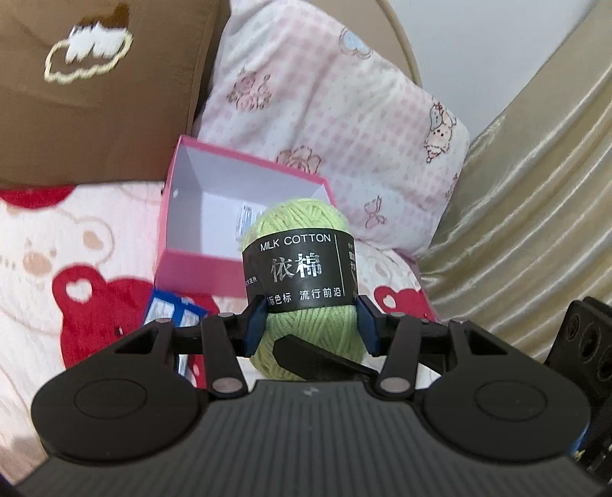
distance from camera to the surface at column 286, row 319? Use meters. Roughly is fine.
0.13
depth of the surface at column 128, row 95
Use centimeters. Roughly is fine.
32
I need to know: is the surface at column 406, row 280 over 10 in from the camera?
Yes
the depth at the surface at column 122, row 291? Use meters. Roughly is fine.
0.32
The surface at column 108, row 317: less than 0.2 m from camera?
No
